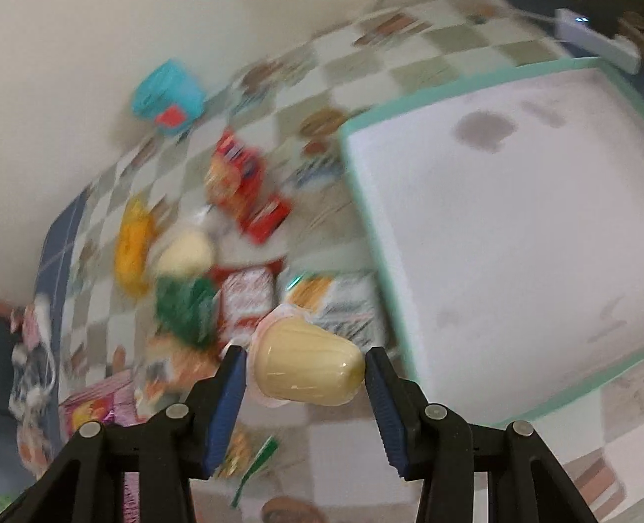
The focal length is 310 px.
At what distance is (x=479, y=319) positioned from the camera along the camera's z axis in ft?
0.552

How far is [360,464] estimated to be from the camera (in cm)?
16.4

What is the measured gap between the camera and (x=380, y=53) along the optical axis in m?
0.289

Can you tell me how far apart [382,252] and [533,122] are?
0.184m

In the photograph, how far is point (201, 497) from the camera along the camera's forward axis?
189 mm

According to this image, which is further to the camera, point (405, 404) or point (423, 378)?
point (423, 378)

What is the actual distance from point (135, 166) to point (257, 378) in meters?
0.476

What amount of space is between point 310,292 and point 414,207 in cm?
9.5

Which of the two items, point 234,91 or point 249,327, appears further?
point 234,91

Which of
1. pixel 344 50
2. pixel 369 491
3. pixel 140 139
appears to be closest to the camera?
pixel 369 491

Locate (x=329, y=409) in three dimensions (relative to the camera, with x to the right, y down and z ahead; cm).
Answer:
(0.6, 9.8, 18.6)

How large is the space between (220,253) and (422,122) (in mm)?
212

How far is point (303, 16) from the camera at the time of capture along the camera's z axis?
33.0cm

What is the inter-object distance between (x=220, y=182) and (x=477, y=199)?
0.676ft

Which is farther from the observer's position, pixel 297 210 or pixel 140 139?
pixel 140 139

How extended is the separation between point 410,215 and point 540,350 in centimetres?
12.8

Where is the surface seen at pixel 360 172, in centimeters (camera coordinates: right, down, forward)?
(2.8, -6.4, 21.2)

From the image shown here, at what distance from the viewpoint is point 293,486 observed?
6.77 inches

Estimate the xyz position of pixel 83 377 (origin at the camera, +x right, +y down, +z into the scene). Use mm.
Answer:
(-330, 159, 306)

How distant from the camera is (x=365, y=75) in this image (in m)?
0.283

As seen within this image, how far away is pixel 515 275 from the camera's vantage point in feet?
0.549

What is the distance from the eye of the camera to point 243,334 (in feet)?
0.633

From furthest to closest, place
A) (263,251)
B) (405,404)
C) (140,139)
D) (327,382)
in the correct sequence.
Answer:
1. (140,139)
2. (263,251)
3. (327,382)
4. (405,404)
